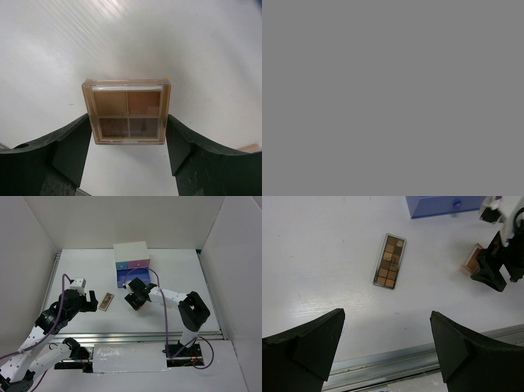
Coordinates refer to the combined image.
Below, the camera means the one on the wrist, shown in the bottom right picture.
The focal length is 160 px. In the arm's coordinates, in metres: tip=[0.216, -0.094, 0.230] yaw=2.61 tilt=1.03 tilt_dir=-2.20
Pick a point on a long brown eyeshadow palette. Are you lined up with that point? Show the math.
Long brown eyeshadow palette: pixel (389, 261)
Spot straight below the gripper: (375, 315)
Error right in the picture ≈ 0.032 m
Error up in the picture ≈ 0.128 m
Picture right, in the arm's axes = (cos(yaw), sin(yaw)) = (cos(2.61), sin(2.61)) = (-0.862, 0.507)
Picture up, in the arm's axes = (-sin(yaw), cos(yaw)) = (-0.507, -0.862)
Move = error right * picture right + error up * picture up = 0.032 * (-0.862, 0.507) + 0.128 * (-0.507, -0.862) = (-0.092, -0.094) m
Target = tip + move = (0.216, -0.094) + (-0.092, -0.094) = (0.124, -0.188) m
Length of the move = sqrt((-0.092)^2 + (-0.094)^2) = 0.132 m
Lined up (within 0.02 m)? 0.132 >= 0.02, so no
